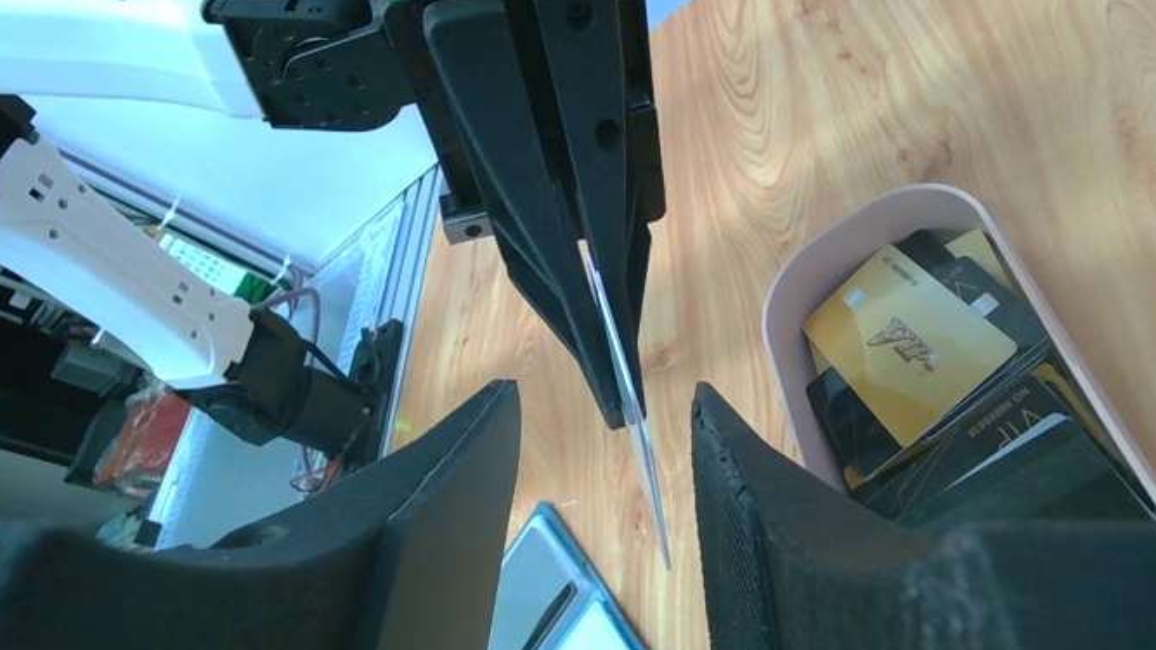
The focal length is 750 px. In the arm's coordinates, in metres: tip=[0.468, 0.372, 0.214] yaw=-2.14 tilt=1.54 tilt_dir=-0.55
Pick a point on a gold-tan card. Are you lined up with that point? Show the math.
Gold-tan card: pixel (909, 344)
Where the gripper would land, going straight down: (948, 605)
Gap right in the image ≈ 0.017 m, ignoring height (the point only appears left of the landing spot because of the viewpoint)
Gap up in the image ≈ 0.090 m
Image right, in the arm's axes = (cos(yaw), sin(yaw)) = (cos(-2.14), sin(-2.14)) = (-0.539, -0.842)
Image up, in the arm's axes = (-sin(yaw), cos(yaw)) = (0.842, -0.539)
Move = gap right * image right + gap up * image up = 0.017 * (-0.539, -0.842) + 0.090 * (0.842, -0.539) = (0.067, -0.063) m
Goal = tip + move = (0.468, 0.372) + (0.067, -0.063) = (0.535, 0.309) m
Distance to move = sqrt(0.067^2 + (-0.063)^2) = 0.092 m
Lined up (within 0.02 m)? 0.092 >= 0.02, so no
